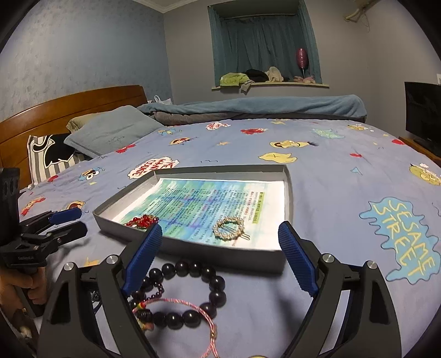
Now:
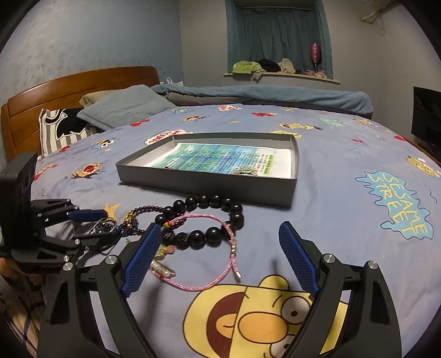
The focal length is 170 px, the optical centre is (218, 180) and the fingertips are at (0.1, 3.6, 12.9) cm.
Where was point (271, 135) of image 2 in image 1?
[261, 167]
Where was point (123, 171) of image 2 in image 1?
[101, 222]
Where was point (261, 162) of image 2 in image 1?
[250, 203]
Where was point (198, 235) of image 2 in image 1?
[174, 318]
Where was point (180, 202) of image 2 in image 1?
[156, 271]
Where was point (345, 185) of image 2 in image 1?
[348, 226]
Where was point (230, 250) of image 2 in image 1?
[210, 332]
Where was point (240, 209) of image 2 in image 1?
[221, 283]
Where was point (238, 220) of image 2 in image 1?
[219, 299]
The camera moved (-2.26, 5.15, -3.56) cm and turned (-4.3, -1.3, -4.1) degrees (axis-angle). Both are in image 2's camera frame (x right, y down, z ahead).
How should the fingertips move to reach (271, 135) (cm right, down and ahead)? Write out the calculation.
Same point in image 1: (261, 167)
Lens distortion: too large to triangulate
Depth: about 32.6 cm
Right of the camera: about 10.8 cm
Down from the camera: about -9.2 cm
Offset = (right, down, depth) - fingertips = (10.8, -9.2, 32.6) - (0.1, 3.6, 12.9) = (10.7, -12.8, 19.7) cm
Between the fingers? no
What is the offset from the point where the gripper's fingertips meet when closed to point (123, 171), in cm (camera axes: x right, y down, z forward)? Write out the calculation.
Same point in image 1: (101, 222)
Lens distortion: too large to triangulate
Depth: about 26.1 cm
Right of the camera: about -16.4 cm
Down from the camera: about -1.6 cm
Offset = (right, down, depth) - fingertips = (-16.4, -1.6, 26.1) - (0.1, 3.6, 12.9) = (-16.5, -5.2, 13.2) cm
Between the fingers? no
